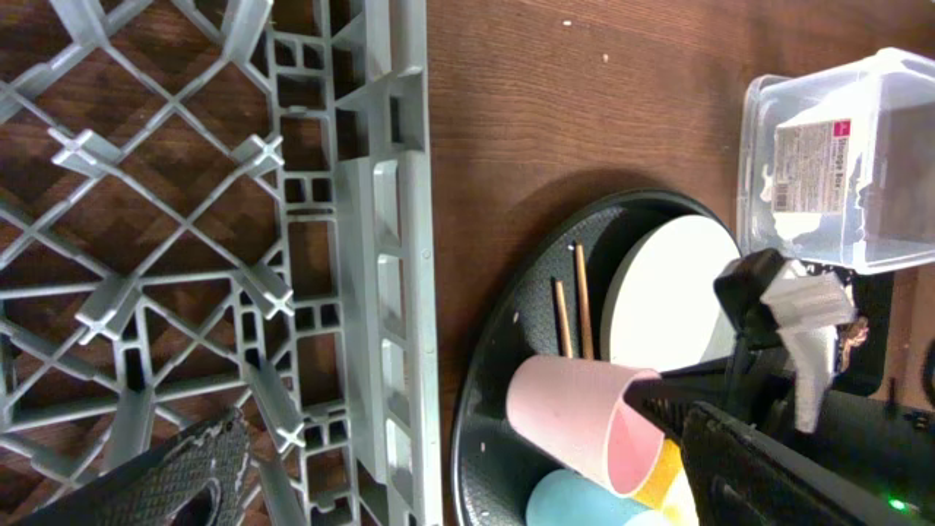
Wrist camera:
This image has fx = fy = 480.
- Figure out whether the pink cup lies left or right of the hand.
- From what I can see, right.
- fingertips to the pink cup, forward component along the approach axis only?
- Around 14.8 cm to go.
